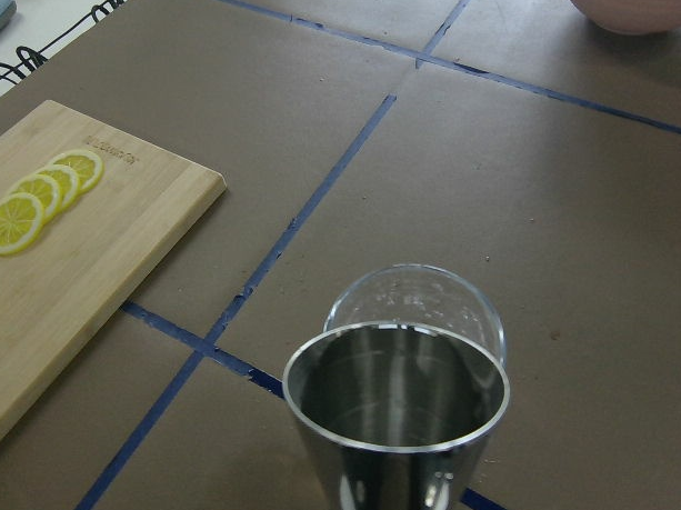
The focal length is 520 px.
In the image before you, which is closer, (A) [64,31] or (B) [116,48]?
(B) [116,48]

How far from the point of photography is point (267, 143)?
517 mm

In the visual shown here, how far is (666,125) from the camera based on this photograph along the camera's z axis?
49.2 cm

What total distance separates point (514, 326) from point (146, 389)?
0.28 metres

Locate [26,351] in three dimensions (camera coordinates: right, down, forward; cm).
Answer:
(-23.7, 7.3, 39.1)

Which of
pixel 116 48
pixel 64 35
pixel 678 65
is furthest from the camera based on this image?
pixel 64 35

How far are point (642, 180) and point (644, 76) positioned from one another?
0.15 metres

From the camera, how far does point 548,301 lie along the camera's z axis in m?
0.40

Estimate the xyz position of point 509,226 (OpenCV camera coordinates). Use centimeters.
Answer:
(14.4, -2.5, 44.0)

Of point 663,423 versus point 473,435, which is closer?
point 473,435

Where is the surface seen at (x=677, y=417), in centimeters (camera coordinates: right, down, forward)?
(22.8, 11.0, 34.3)

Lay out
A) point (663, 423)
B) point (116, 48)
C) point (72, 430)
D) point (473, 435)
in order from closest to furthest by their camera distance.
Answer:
1. point (473, 435)
2. point (663, 423)
3. point (72, 430)
4. point (116, 48)

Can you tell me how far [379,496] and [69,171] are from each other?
43.4 centimetres

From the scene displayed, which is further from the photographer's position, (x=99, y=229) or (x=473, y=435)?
(x=99, y=229)

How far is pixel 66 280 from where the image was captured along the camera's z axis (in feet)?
1.39

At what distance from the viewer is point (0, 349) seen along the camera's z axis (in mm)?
393

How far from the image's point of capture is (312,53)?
0.59 meters

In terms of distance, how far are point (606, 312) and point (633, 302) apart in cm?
2.4

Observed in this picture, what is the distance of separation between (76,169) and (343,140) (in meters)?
0.25

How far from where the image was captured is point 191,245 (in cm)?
45.5

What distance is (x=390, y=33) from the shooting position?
0.60m

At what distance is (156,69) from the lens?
0.60m

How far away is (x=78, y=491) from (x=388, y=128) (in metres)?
0.40
